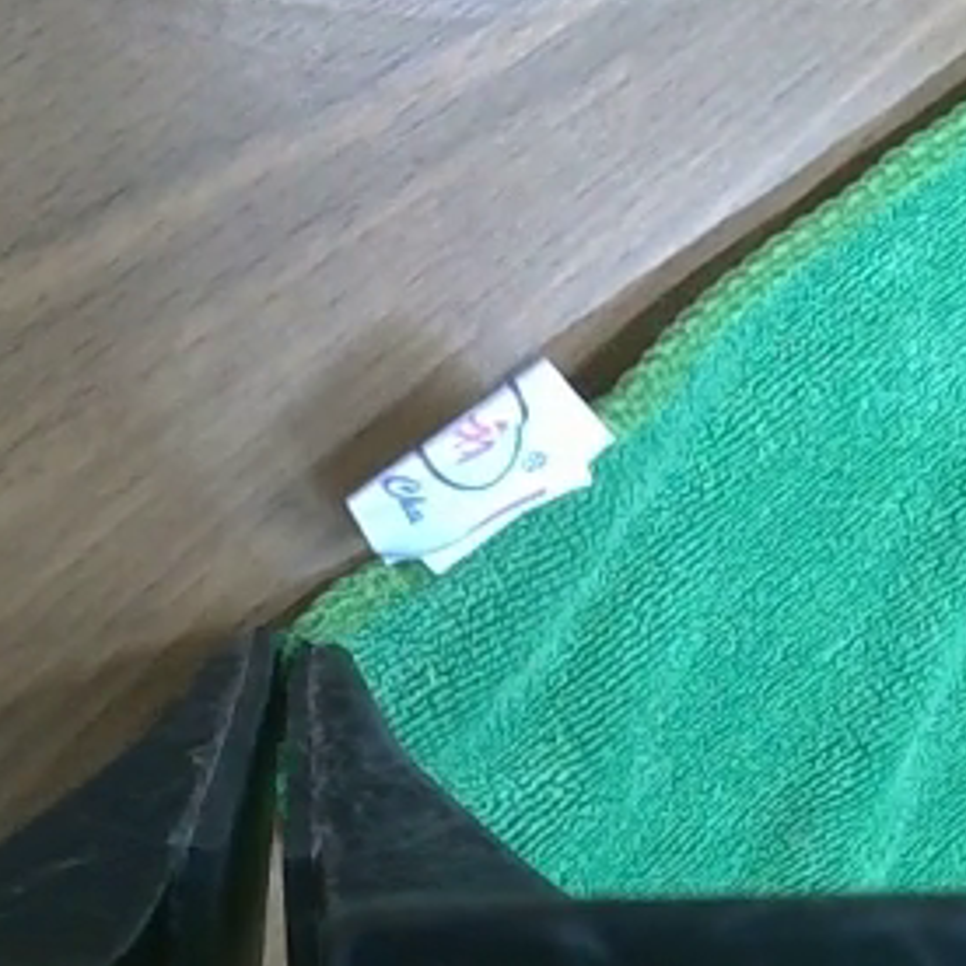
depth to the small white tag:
15 cm
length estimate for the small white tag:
3 cm
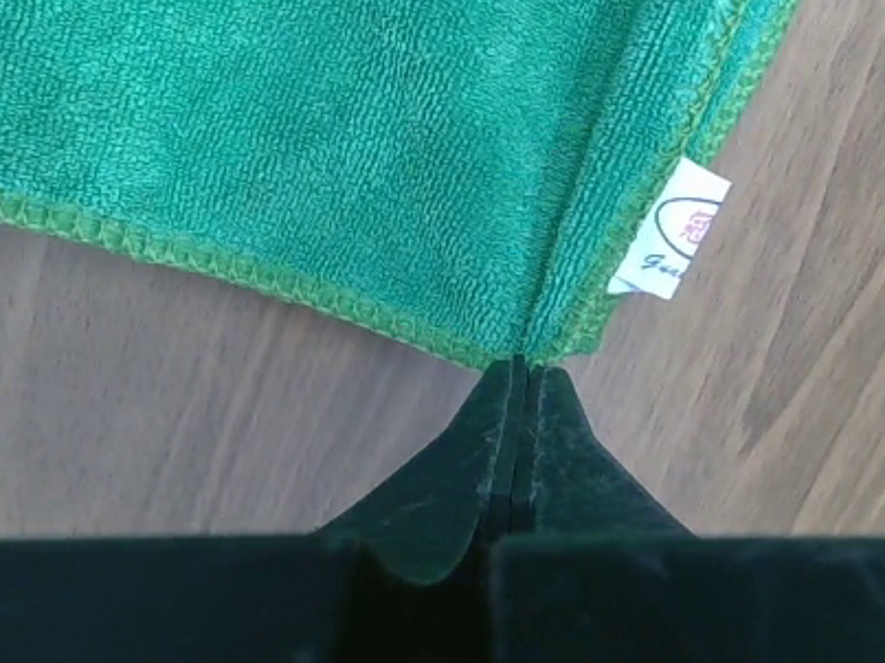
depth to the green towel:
15 cm
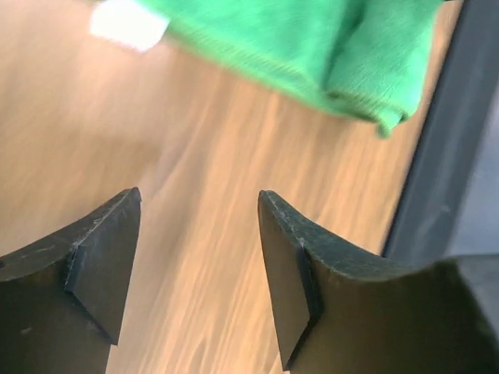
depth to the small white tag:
16 cm
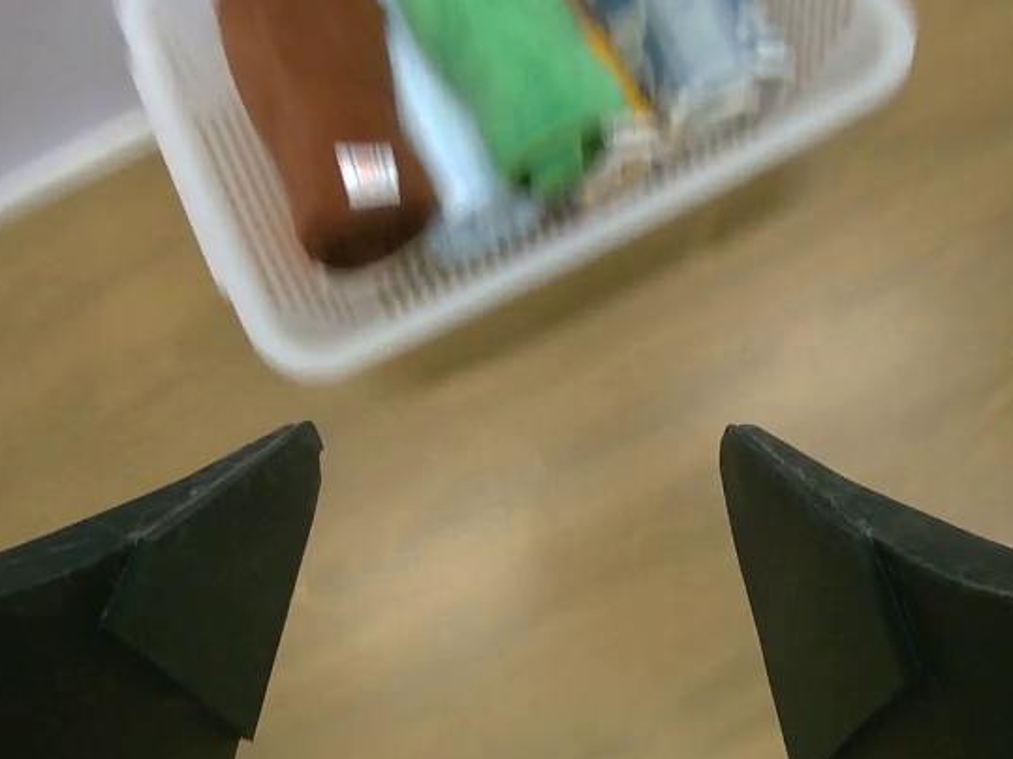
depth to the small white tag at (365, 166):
34 cm
